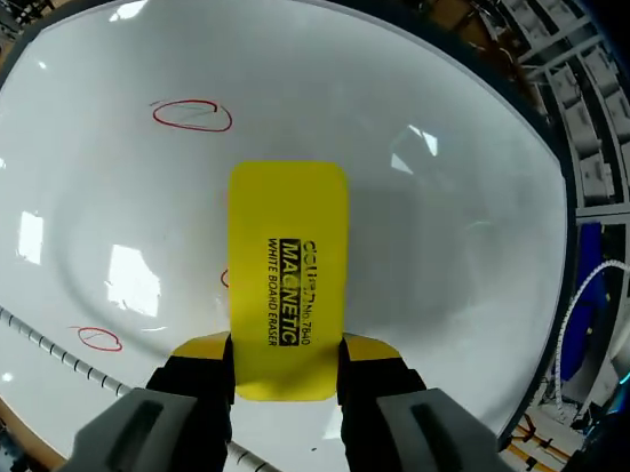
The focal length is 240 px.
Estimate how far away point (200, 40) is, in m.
0.131
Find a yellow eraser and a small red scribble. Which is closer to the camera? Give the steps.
Yellow eraser: pixel (288, 206), depth ≈ 8.6 cm
Small red scribble: pixel (95, 337), depth ≈ 11.7 cm
Depths: 8.6 < 11.7
Answer: yellow eraser
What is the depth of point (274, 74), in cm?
13.4
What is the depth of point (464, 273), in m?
0.143
